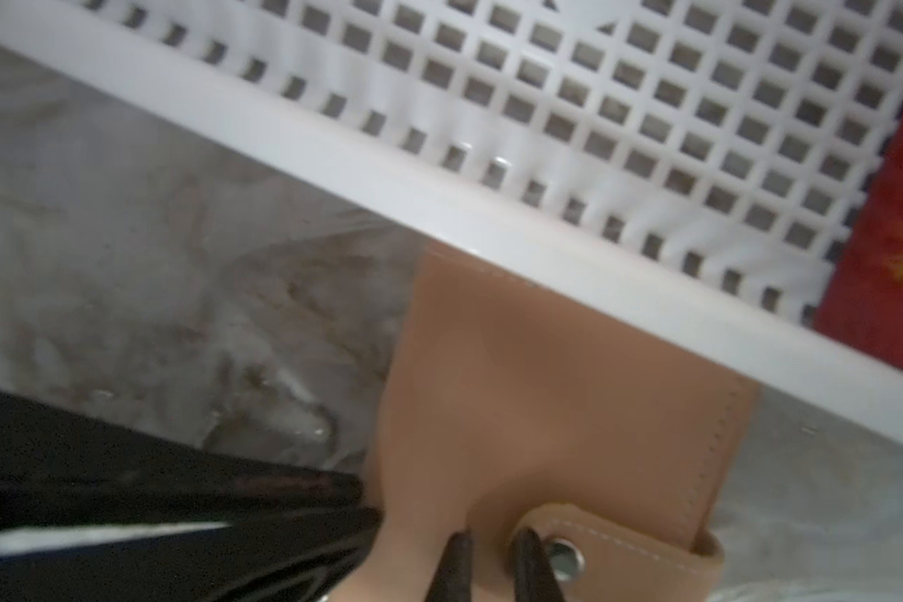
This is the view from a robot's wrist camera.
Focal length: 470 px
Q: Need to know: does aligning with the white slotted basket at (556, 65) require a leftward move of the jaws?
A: No
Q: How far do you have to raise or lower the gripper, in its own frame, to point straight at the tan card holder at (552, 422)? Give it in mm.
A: Go 21 mm up.
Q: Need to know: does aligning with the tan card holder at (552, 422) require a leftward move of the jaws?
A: No
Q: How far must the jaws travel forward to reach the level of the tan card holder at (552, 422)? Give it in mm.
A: Around 14 mm to go.
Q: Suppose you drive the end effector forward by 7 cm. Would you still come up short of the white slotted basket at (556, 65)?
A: No
